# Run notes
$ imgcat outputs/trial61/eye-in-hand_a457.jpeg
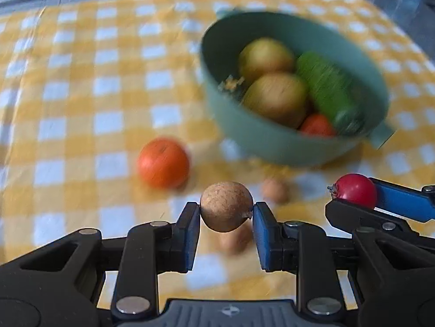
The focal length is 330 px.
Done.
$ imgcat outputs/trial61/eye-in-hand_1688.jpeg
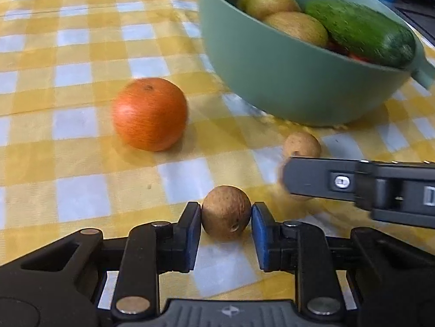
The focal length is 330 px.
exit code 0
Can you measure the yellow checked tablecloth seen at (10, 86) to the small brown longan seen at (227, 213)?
7.6 in

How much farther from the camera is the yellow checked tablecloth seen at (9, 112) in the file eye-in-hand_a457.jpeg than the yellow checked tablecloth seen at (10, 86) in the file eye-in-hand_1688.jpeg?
4.1 in

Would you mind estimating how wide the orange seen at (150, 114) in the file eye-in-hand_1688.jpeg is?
1.8 in

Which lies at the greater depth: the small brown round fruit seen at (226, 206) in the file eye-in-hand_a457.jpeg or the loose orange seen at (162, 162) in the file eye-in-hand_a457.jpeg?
the loose orange

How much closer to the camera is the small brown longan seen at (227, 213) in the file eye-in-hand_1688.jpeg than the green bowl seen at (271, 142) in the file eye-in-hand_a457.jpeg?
4.7 in

